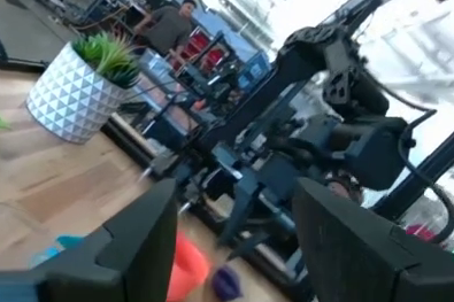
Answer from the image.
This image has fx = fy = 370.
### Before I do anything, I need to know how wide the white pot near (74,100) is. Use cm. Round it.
For the white pot near (74,100), the width is 13 cm.

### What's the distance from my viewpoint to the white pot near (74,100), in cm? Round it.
The white pot near (74,100) lies at roughly 60 cm from the camera.

